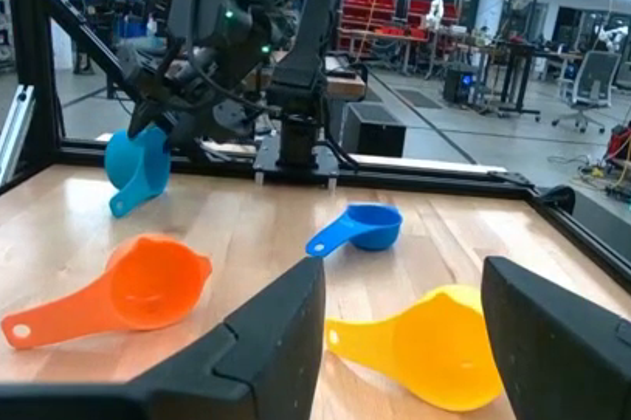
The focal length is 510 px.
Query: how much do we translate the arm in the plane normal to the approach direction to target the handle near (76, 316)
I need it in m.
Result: left by 0.215 meters / down by 0.149 meters
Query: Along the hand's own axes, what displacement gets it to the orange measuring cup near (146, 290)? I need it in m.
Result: left by 0.177 meters / down by 0.146 meters / forward by 0.246 meters
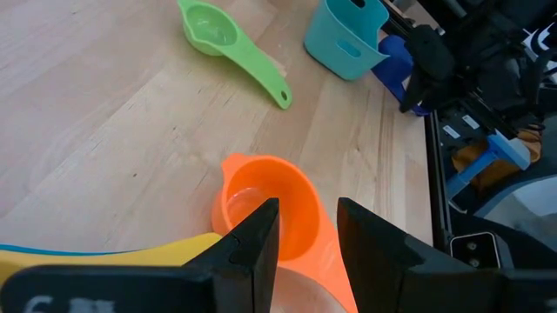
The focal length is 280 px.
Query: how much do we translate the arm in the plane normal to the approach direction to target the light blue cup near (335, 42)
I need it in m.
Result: right by 0.053 meters / up by 0.073 meters
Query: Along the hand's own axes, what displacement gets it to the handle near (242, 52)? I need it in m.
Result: left by 0.047 meters / up by 0.060 meters / forward by 0.185 meters
